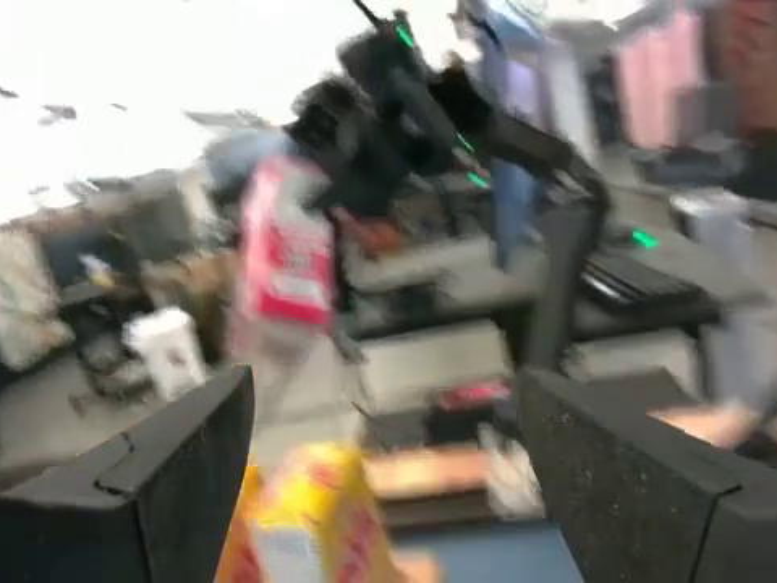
What distance along the pointing axis separates the jaws from the yellow cereal box at (319, 533)? -> 10.6 centimetres
Work out how far left or right the yellow cereal box at (319, 533) is from the claw. -> 2.0 centimetres to the left
How far above or below the gripper's pointing line is the yellow cereal box at (319, 533) in the wrist camera image? -> 14.3 centimetres down
